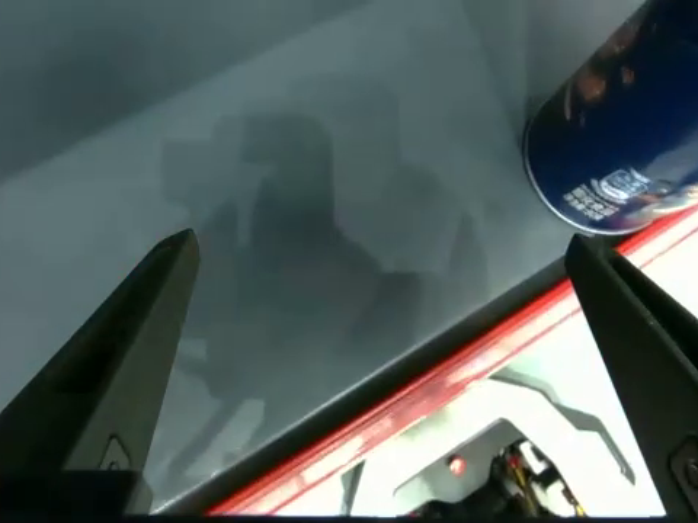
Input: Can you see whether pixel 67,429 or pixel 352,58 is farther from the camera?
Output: Pixel 352,58.
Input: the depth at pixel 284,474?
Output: 175 millimeters.
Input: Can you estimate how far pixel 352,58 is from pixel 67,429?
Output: 184 millimeters.
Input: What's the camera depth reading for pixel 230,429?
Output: 175 millimeters.
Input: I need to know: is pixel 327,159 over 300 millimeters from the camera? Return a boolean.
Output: False
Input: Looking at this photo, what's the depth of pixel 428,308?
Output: 188 millimeters.
